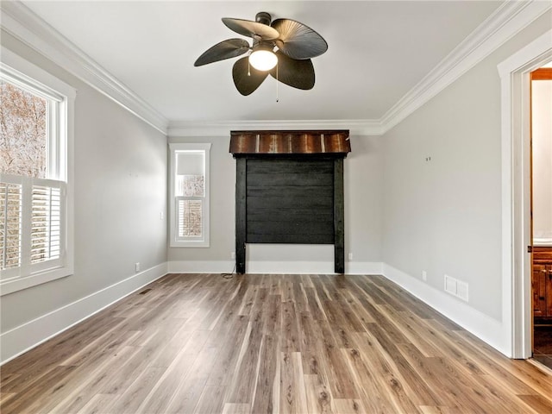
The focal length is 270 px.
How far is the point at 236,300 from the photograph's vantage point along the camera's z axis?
3.50 m

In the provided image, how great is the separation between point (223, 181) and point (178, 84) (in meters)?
1.94

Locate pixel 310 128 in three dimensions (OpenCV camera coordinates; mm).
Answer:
(615, -1426, 4906)

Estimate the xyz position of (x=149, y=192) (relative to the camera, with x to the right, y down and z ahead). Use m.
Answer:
(-2.03, -0.23, 4.36)

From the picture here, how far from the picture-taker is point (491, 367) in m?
2.02

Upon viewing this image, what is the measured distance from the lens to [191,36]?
98.8 inches

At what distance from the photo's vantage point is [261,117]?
4648 millimetres

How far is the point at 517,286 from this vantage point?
2.15m

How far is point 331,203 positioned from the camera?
496cm

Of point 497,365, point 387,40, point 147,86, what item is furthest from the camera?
point 147,86

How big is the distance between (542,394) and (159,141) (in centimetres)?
533

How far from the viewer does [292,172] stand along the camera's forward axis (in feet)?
16.4

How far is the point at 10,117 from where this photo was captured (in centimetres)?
226

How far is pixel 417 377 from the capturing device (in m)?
1.89

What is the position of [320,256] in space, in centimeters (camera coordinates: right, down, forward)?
(81, 91, 496)

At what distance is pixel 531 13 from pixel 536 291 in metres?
2.46

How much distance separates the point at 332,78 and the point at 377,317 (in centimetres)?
279

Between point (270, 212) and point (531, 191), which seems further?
point (270, 212)

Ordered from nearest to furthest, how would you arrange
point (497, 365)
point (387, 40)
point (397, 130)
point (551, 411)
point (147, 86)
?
point (551, 411) → point (497, 365) → point (387, 40) → point (147, 86) → point (397, 130)

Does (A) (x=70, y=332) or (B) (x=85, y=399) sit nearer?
(B) (x=85, y=399)

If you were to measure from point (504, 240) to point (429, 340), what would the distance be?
1070mm

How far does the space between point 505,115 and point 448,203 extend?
1.06 meters

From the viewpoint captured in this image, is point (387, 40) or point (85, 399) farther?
point (387, 40)
